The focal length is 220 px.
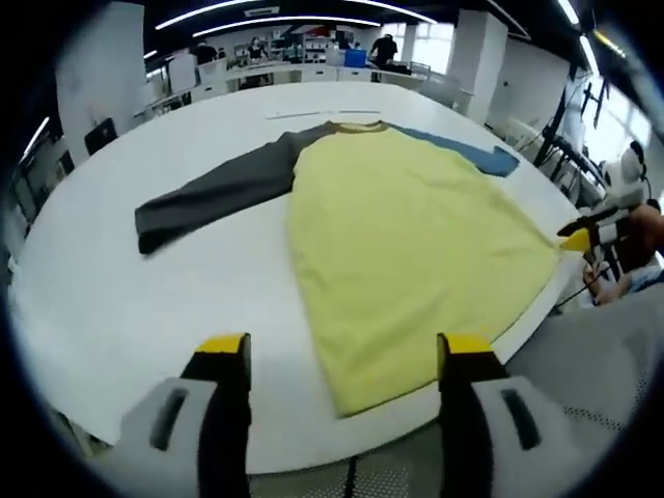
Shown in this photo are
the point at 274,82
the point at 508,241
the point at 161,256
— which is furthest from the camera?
the point at 274,82

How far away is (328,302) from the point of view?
0.16 metres

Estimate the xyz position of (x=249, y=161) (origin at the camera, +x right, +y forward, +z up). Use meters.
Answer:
(-0.137, 0.288, 0.124)

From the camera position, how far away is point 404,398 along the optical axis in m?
0.12

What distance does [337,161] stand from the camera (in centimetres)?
28.8

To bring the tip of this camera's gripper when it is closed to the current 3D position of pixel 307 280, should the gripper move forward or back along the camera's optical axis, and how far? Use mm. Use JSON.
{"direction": "forward", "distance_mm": 49}

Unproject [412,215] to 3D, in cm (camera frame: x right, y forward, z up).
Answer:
(7.8, 23.1, 3.2)

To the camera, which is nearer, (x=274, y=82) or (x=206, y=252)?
(x=206, y=252)

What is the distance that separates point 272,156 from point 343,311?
0.825 feet

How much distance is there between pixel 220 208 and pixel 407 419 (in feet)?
0.88

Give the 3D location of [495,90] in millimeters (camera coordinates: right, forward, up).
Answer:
(3336, 2942, 3342)

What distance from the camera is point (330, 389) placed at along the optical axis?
12.2 cm

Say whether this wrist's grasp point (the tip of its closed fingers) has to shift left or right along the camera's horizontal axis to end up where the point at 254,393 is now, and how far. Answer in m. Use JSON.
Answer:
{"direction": "left", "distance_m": 0.056}

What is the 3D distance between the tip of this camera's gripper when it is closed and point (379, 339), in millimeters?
40

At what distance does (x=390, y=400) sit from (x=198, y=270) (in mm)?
192

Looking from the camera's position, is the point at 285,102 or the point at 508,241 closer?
the point at 508,241

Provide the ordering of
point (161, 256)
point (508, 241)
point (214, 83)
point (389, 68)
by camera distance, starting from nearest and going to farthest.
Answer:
1. point (161, 256)
2. point (508, 241)
3. point (214, 83)
4. point (389, 68)

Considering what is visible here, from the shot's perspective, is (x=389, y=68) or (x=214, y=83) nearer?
(x=214, y=83)

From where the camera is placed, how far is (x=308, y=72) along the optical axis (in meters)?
1.72

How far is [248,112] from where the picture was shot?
48.0 centimetres

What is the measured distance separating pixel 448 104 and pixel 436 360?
290.8 cm

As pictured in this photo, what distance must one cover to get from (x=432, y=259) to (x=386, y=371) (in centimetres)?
11.1

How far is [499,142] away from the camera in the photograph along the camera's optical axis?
52.5cm

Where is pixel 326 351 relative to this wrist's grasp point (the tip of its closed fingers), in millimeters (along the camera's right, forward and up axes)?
(-8, 14, -23)

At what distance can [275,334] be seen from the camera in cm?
14.3

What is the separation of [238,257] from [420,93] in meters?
3.00

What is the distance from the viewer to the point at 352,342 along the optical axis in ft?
0.47
